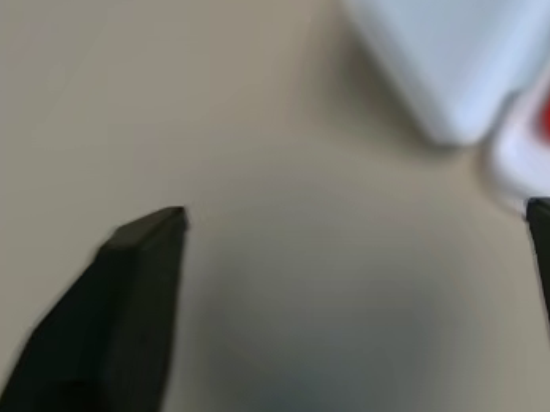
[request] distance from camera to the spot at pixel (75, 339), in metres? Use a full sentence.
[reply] Along the camera's viewing axis, the spot at pixel (75, 339) is 0.085 m out.
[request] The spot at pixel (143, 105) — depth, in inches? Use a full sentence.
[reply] Along the camera's viewing axis, the spot at pixel (143, 105) is 9.5 in out.
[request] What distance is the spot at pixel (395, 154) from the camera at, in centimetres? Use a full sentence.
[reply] In this image, the depth of the spot at pixel (395, 154) is roughly 21.9 cm.
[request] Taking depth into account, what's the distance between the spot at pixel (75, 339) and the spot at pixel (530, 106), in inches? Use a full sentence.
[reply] The direct distance between the spot at pixel (75, 339) and the spot at pixel (530, 106) works out to 6.9 in.
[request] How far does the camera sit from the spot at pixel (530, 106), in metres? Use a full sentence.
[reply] In this image, the depth of the spot at pixel (530, 106) is roughly 0.209 m.
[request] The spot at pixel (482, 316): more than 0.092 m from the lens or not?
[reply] Yep.
